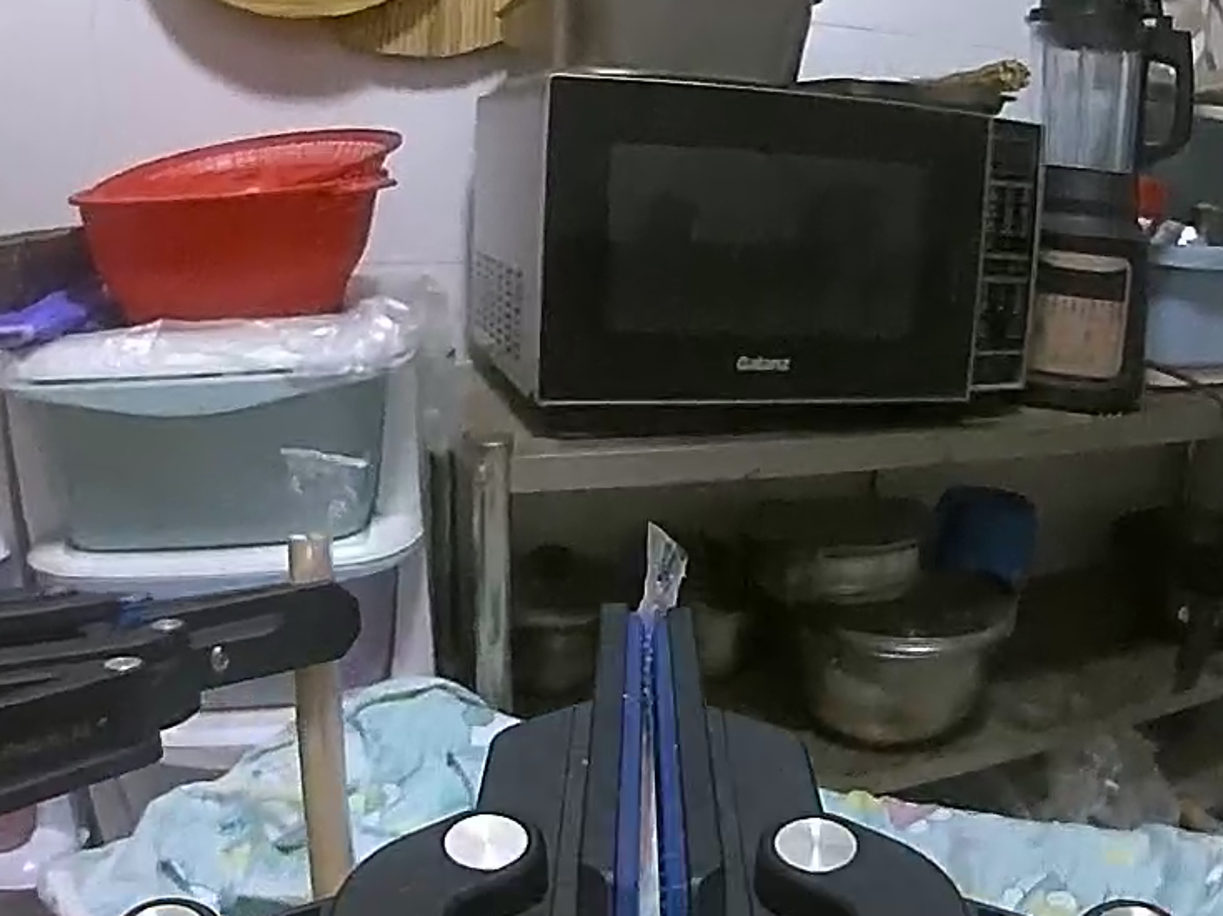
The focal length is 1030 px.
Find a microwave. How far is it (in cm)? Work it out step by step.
Position in the image: (675, 250)
Endpoints: (743, 416), (761, 87)
Apparent size = √((761 - 743)² + (416 - 87)²) = 329 px
Physical size ≈ 26.3 cm
Depth = focal length · physical size / apparent size = 1030 · 26.3 / 329 = 82.3 cm
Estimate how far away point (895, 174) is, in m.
0.815
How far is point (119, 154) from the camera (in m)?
0.961
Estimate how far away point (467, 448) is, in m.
0.785
